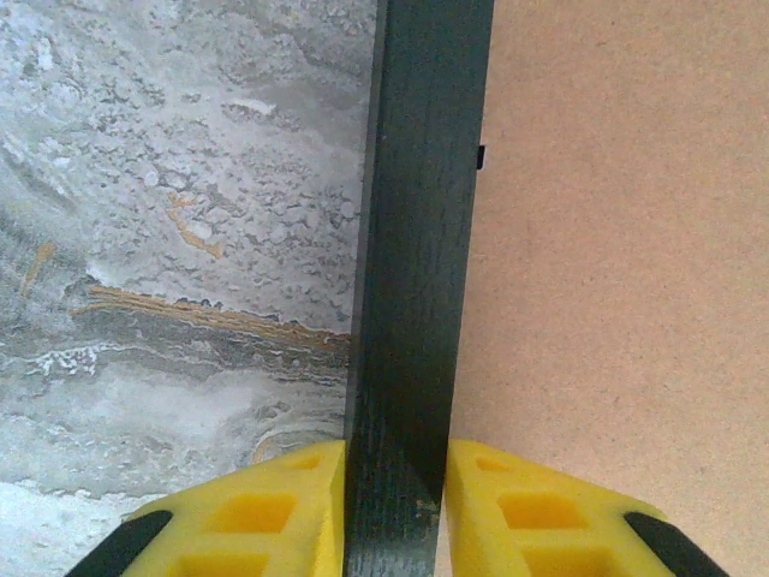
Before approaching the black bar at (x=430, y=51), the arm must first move 0.5 cm right and 7.4 cm up.
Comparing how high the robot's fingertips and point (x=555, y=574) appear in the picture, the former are higher.
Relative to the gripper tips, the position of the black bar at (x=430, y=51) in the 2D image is higher.
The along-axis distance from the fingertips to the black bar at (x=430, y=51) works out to 1.7 cm.
